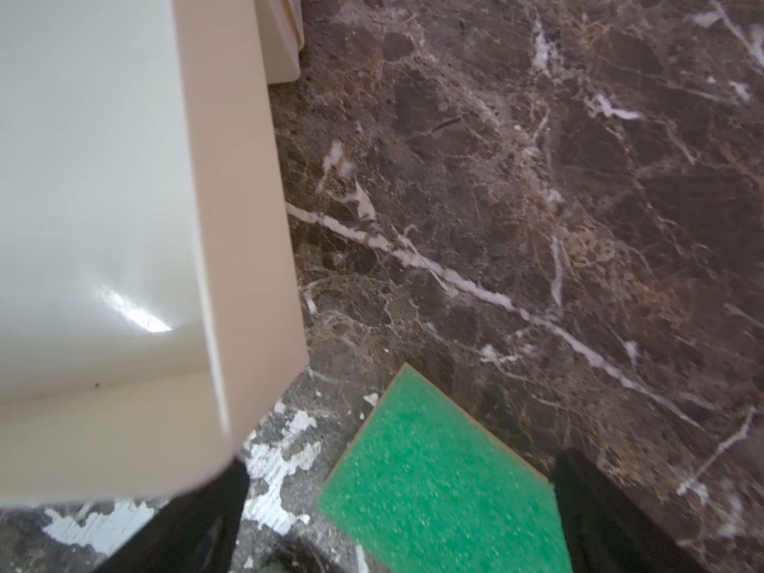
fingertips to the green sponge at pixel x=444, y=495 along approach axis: 3.6 cm
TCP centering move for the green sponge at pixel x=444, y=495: 1.9 cm right, 6.7 cm down
